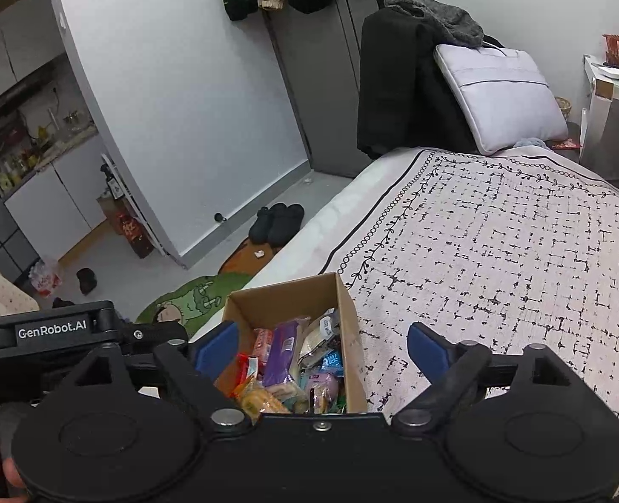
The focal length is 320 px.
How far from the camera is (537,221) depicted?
433mm

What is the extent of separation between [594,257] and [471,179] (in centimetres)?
29.3

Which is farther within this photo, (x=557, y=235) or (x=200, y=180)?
(x=200, y=180)

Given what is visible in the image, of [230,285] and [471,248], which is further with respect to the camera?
[230,285]

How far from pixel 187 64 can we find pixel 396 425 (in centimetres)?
145.1

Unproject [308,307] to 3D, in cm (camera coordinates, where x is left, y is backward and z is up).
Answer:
(0.2, -41.2, -7.3)

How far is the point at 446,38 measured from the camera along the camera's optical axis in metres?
0.574

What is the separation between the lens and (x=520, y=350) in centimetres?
29.6

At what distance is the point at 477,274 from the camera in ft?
1.341

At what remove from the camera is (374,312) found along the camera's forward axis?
42.4 centimetres

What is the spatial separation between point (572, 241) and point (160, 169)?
1.378 meters

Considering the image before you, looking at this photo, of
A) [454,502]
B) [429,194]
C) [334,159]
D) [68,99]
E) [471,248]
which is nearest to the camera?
[454,502]

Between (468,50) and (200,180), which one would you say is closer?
(468,50)

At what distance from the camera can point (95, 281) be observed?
5.180 ft

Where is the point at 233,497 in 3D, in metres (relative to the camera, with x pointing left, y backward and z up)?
(0.012, -0.037, -0.038)

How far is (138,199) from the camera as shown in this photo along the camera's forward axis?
4.089ft

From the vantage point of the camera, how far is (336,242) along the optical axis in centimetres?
54.5

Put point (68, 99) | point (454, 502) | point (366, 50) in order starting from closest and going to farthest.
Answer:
point (454, 502)
point (366, 50)
point (68, 99)

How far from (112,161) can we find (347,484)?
1.609 m

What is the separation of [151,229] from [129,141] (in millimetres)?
512

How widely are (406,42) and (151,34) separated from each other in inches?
40.60

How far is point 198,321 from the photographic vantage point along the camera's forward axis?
1138mm

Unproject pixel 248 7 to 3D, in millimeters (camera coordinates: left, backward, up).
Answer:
(286, -1095, 1087)
